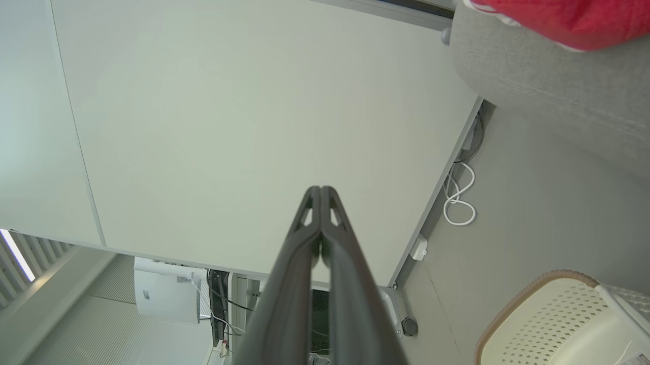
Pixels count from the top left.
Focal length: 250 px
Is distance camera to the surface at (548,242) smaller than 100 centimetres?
yes
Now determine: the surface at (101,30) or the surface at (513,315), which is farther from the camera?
the surface at (101,30)
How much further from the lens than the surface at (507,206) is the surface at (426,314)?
25.9 centimetres
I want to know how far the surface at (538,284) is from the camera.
35.8 centimetres
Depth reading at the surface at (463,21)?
32.3 centimetres
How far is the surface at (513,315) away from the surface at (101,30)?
108.6 centimetres
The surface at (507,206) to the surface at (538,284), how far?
32.1 centimetres
